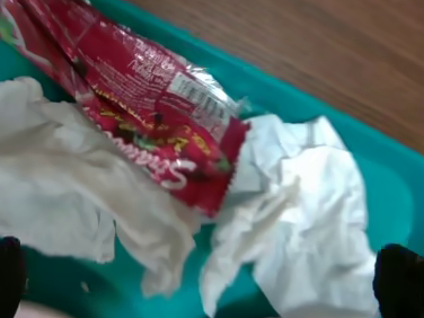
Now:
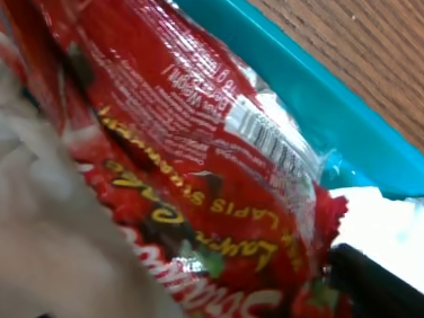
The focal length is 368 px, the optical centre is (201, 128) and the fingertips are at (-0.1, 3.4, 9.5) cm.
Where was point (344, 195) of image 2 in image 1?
[250, 120]
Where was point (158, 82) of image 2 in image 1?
[126, 71]
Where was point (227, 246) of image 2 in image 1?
[160, 140]
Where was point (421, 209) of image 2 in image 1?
[312, 125]
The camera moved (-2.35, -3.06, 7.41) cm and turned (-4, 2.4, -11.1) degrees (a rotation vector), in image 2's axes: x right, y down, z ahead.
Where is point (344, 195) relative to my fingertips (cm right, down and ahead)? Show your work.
In image 1: (250, 120)
Lens distortion: small
With the camera's turn undone = (250, 120) rotated by (4, -2.4, 11.1) degrees = (238, 103)
Shift in x = 238 - 344 = -106 px
Pixels from centre = 238 - 201 = 37 px
Depth = (focal length * move right - pixels from centre * move ahead) / shift = (368 * (-2.35) - 37 * 7.41) / (-106) = (-864.8 - 274.17) / (-106) = -1138.97 / (-106) = 10.7 cm
Right of the camera = (x - centre x) * depth / focal length = (344 - 201) * 10.7 / 368 = 4.2 cm
Down from the camera = (y - centre y) * depth / focal length = (195 - 128) * 10.7 / 368 = 1.9 cm
From the fingertips = (right, down, depth) - fingertips = (4.2, 1.9, 10.7) - (-0.1, 3.4, 9.5) = (4.3, -1.5, 1.2) cm
Between the fingers? no
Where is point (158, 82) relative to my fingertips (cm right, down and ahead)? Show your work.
In image 1: (126, 71)
Lens distortion: small
With the camera's turn undone = (126, 71) rotated by (4, -2.4, 11.1) degrees = (124, 29)
Shift in y = 29 - 82 = -53 px
Pixels from centre = 29 - 128 = -99 px
Depth = (focal length * move down - pixels from centre * move ahead) / shift = (368 * (-3.06) - (-99) * 7.41) / (-53) = (-1126.08 - (-733.59)) / (-53) = -392.49 / (-53) = 7.4 cm
Right of the camera = (x - centre x) * depth / focal length = (158 - 201) * 7.4 / 368 = -0.9 cm
Down from the camera = (y - centre y) * depth / focal length = (82 - 128) * 7.4 / 368 = -0.9 cm
From the fingertips = (right, down, depth) - fingertips = (-0.9, -0.9, 7.4) - (-0.1, 3.4, 9.5) = (-0.8, -4.3, -2.1) cm
Between the fingers? no
